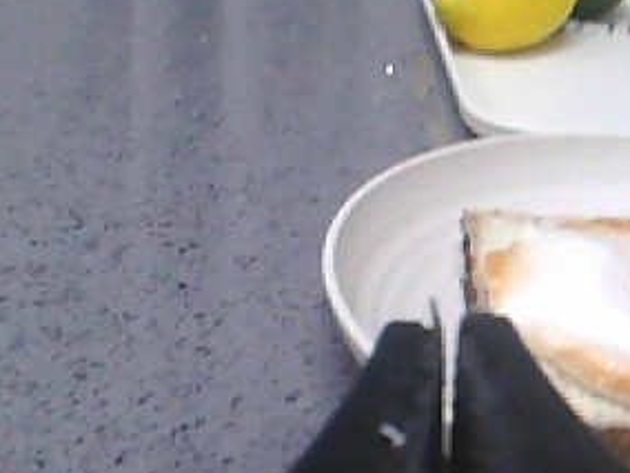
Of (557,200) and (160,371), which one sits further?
(557,200)

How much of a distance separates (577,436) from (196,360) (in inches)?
8.31

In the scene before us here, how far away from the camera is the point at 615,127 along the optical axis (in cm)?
45.5

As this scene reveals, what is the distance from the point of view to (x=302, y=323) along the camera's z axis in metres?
0.312

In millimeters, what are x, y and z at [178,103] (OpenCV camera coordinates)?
(-58, -57, 471)

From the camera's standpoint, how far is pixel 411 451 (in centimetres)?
9.2

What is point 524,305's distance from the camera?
27.2 centimetres

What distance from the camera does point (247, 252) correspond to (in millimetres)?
350

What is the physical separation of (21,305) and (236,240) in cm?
6.9

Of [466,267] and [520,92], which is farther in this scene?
[520,92]

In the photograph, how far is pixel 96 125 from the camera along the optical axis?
445 mm

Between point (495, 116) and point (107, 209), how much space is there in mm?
175

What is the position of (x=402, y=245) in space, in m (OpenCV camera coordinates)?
(0.026, 0.003, 0.329)

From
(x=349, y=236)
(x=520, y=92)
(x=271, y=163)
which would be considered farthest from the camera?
(x=520, y=92)

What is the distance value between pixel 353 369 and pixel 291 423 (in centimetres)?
2.8

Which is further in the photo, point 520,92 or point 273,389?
point 520,92

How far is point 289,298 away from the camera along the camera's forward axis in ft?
1.066

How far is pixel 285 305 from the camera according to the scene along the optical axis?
32.1 cm

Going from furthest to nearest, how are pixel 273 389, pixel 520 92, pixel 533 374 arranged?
pixel 520 92 → pixel 273 389 → pixel 533 374

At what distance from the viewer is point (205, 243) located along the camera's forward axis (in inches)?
13.99

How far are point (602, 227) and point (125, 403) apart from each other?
0.140 meters

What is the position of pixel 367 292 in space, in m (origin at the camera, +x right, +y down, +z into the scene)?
(0.014, 0.015, 0.301)

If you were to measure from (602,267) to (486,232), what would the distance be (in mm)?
39
